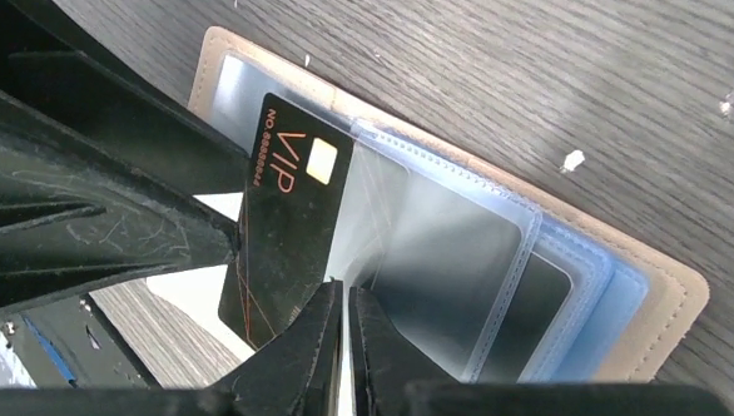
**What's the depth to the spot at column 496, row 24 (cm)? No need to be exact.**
13

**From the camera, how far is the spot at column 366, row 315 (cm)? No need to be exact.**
12

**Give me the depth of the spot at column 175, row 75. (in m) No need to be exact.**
0.20

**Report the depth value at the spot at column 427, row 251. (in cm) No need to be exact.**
14

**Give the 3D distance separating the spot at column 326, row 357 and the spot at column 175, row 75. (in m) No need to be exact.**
0.14

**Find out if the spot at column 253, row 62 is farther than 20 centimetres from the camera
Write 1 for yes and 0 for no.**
0

